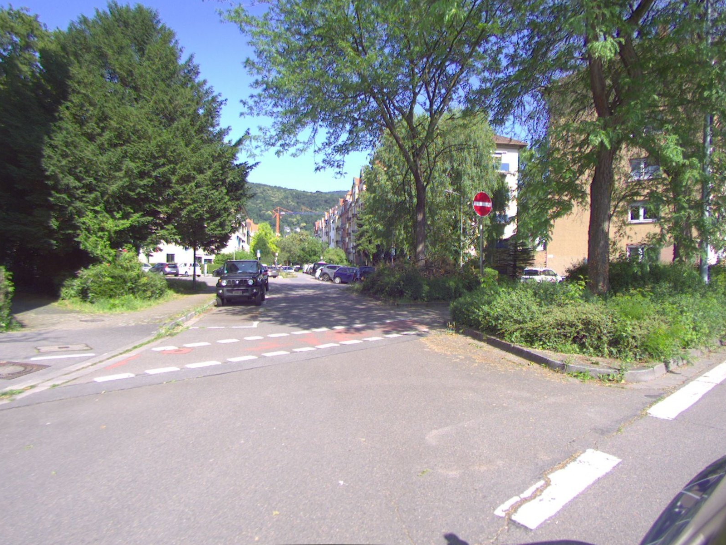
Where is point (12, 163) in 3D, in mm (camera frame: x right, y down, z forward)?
(-12951, -3878, 15805)

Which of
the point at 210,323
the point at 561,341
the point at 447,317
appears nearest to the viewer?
the point at 561,341

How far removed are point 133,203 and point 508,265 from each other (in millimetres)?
39705

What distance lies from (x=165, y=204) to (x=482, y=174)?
2978 cm

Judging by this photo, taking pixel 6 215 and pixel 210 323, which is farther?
pixel 6 215

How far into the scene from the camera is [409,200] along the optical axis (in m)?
24.7

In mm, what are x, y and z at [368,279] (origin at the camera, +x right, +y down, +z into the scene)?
(224, 328, 21249)

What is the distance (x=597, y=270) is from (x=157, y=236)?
1706cm

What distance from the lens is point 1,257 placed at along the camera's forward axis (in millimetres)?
22338

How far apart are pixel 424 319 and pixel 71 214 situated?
12.5 meters

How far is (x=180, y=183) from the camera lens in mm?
16735

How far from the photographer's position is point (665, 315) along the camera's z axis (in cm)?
759

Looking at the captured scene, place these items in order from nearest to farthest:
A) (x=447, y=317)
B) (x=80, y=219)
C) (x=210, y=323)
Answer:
1. (x=210, y=323)
2. (x=447, y=317)
3. (x=80, y=219)

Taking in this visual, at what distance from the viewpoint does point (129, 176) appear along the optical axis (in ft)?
50.6

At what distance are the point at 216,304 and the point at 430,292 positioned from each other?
8.04m

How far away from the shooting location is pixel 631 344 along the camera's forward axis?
23.5 feet

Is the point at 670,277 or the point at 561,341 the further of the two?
the point at 670,277

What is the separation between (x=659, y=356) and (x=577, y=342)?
3.72 ft

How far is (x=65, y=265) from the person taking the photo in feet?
66.0

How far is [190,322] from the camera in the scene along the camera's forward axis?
1152 centimetres

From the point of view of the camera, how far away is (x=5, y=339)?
24.6ft

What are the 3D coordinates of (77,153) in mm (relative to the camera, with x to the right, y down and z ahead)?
(-9566, -3833, 14441)

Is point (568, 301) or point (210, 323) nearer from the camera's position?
point (568, 301)
